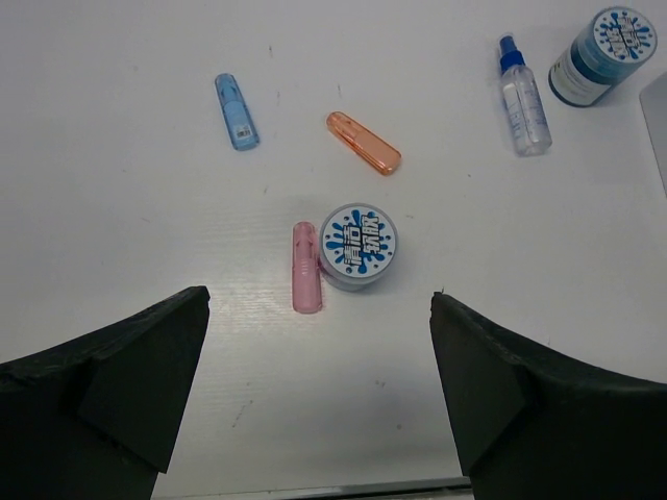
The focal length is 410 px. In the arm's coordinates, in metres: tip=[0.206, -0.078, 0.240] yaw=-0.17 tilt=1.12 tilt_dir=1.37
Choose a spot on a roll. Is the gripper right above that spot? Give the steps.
Roll: pixel (357, 243)
Spot straight below the gripper: (311, 331)
Error right in the picture: about 0.034 m
Error up in the picture: about 0.066 m
Picture right, in the arm's axes = (cos(yaw), sin(yaw)) = (cos(-0.17), sin(-0.17)) = (0.986, -0.169)
Picture up, in the arm's axes = (-sin(yaw), cos(yaw)) = (0.169, 0.986)
Move = error right * picture right + error up * picture up = 0.034 * (0.986, -0.169) + 0.066 * (0.169, 0.986) = (0.045, 0.059) m
Goal = tip + move = (0.206, -0.078) + (0.045, 0.059) = (0.251, -0.019) m
Length of the move = sqrt(0.045^2 + 0.059^2) = 0.074 m
Lined up (within 0.02 m)? 0.074 >= 0.02, so no
